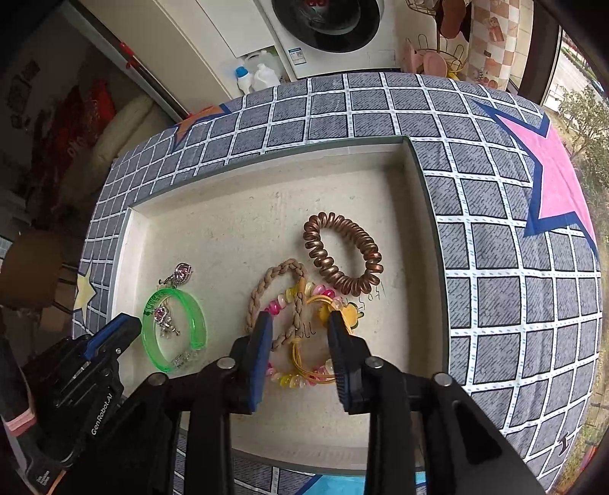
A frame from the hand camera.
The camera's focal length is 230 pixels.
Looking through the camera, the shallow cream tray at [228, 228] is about 19.3 cm away.
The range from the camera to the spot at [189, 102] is 82.3 cm.
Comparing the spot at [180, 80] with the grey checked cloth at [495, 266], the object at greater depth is the spot at [180, 80].
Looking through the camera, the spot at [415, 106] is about 17.3 cm away.
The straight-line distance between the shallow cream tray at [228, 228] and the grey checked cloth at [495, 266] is 21.2 cm.
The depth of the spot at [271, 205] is 18.6 cm.
